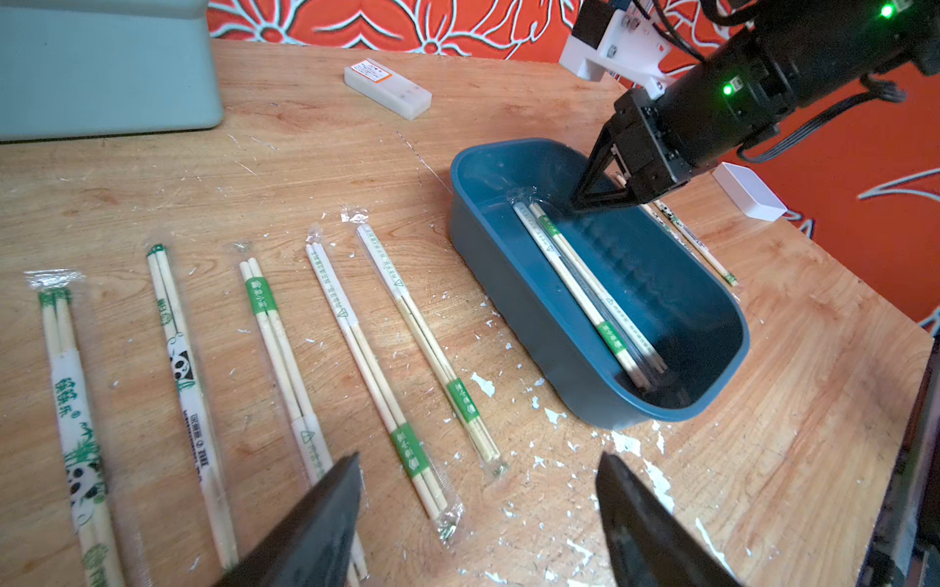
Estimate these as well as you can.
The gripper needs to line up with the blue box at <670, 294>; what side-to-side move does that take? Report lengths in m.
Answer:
0.18 metres to the right
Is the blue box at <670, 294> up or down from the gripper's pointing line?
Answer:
down
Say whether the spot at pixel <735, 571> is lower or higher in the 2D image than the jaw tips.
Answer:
lower
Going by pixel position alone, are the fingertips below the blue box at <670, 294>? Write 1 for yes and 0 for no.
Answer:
1
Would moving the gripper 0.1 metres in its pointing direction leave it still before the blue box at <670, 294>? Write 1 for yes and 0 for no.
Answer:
1
